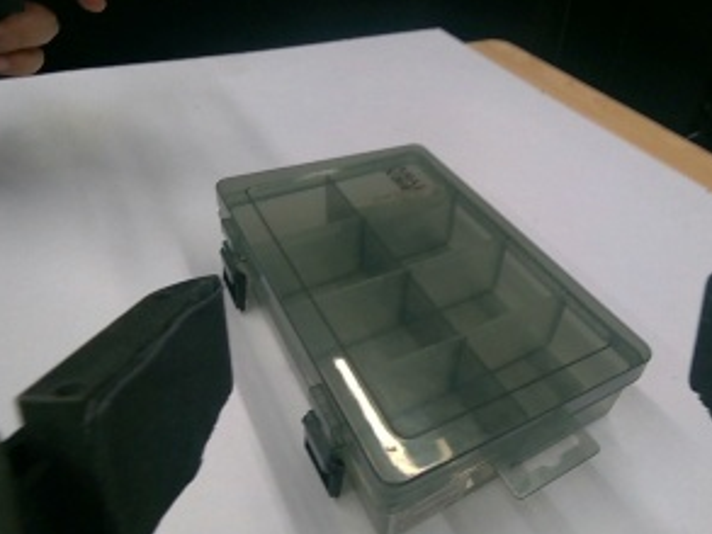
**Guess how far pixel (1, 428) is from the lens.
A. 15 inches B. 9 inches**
B.

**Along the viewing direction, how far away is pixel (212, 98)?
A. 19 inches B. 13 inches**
A.

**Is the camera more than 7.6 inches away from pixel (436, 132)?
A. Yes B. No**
A.

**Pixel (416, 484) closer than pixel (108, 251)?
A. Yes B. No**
A.

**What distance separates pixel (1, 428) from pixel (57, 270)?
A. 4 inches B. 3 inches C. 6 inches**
A.

